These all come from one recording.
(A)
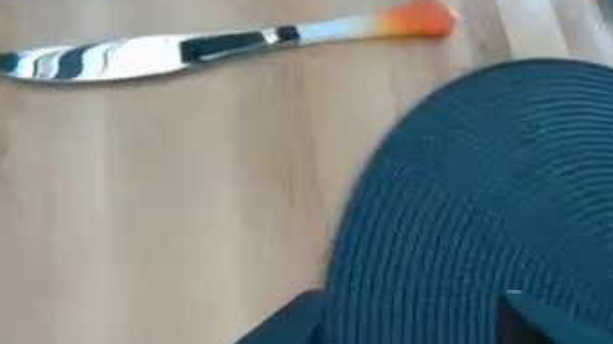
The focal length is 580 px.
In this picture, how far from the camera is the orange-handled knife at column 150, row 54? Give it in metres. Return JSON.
{"result_m": 0.255}
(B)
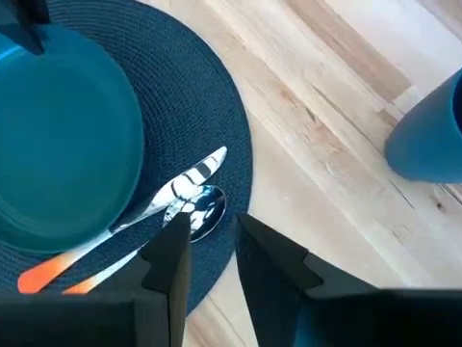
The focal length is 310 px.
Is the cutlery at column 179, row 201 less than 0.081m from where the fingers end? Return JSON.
{"result": false}
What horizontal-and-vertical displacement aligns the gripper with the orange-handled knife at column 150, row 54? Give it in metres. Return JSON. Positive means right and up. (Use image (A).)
{"right_m": -0.106, "up_m": 0.036}
